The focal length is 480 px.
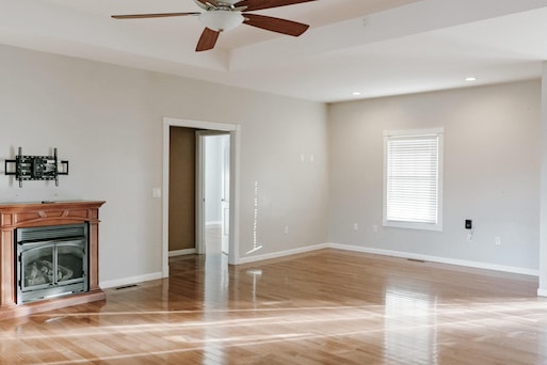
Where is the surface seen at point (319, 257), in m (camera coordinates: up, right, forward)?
(-1.24, 0.75, 7.90)

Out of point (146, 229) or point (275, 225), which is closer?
point (146, 229)

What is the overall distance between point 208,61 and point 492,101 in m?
4.15

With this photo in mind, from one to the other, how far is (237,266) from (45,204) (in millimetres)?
3119

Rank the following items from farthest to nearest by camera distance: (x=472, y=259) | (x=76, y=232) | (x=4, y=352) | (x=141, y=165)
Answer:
(x=472, y=259)
(x=141, y=165)
(x=76, y=232)
(x=4, y=352)

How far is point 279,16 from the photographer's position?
483 cm

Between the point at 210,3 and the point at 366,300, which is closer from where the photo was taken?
the point at 210,3

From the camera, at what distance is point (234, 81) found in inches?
268

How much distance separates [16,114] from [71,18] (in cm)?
117

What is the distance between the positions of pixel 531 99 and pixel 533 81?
9.8 inches

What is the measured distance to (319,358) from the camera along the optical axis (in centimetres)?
366

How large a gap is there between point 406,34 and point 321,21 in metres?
0.96

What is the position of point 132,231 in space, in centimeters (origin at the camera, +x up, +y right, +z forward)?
(-61, -177, 595)

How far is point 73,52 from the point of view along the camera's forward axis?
5.15 metres

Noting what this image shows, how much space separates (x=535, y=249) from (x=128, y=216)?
5466 mm

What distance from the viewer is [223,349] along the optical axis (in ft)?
12.4

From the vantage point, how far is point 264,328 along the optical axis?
170 inches

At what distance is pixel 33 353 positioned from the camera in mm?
3602

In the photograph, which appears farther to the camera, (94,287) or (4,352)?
(94,287)

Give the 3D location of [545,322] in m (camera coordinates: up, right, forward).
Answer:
(-1.32, 2.56, 4.61)

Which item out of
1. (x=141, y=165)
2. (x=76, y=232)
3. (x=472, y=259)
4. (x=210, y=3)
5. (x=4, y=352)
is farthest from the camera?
(x=472, y=259)

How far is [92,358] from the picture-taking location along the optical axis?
354 centimetres

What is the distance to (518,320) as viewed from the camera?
4.67m
